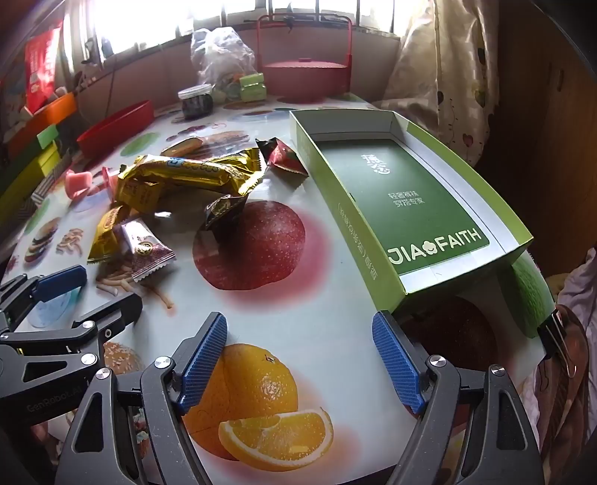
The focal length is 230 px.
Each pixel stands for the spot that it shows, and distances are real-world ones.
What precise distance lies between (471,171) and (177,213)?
277 millimetres

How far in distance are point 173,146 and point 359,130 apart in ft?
0.799

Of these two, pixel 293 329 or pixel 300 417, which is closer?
pixel 300 417

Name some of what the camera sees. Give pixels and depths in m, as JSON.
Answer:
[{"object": "open green box", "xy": [403, 208], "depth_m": 0.174}]

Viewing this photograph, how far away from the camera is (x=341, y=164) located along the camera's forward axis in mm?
216

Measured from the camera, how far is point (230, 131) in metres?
0.291

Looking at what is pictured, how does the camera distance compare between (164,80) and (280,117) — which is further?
(164,80)

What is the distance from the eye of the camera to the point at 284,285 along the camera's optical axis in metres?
0.137

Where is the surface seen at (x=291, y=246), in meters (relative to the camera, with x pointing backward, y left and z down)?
(-0.156, 0.004, -0.005)

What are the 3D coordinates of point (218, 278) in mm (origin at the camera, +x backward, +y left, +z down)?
(-140, 51, 16)

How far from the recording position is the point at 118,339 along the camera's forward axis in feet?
0.361

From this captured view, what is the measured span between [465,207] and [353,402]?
0.648 feet

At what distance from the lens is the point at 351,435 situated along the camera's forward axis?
3.25 inches

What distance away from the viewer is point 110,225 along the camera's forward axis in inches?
5.90

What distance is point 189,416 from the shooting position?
0.087m

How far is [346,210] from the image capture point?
14.1 cm

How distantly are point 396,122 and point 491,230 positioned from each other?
18.9 centimetres

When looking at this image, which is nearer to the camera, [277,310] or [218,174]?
[277,310]
